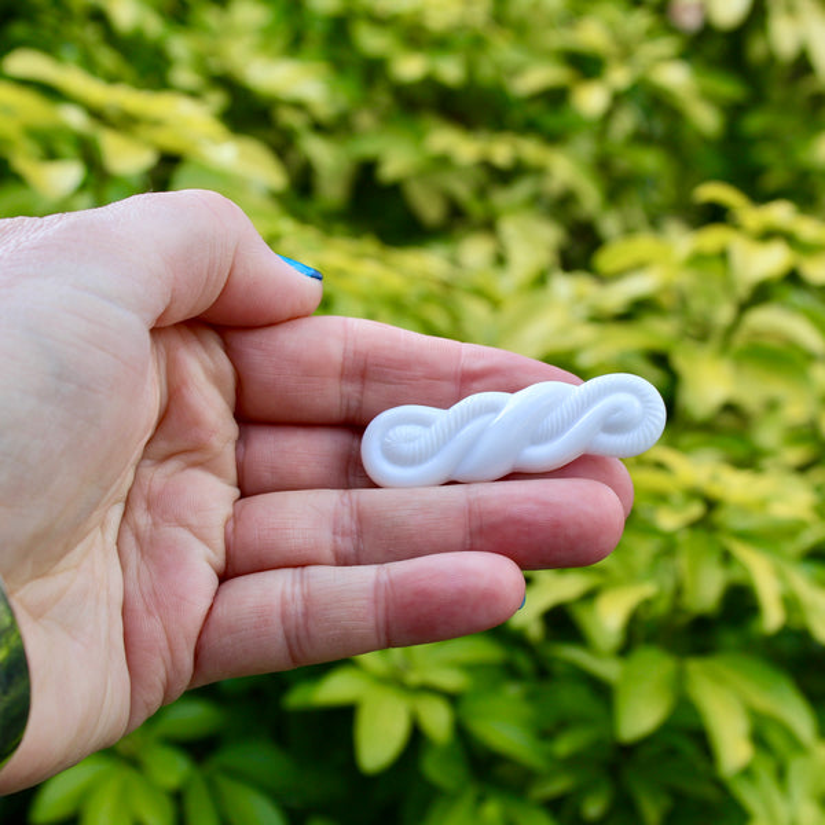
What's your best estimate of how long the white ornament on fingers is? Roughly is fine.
6 centimeters.
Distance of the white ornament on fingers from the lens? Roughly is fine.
25 centimeters.
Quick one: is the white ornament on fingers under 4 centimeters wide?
Yes.
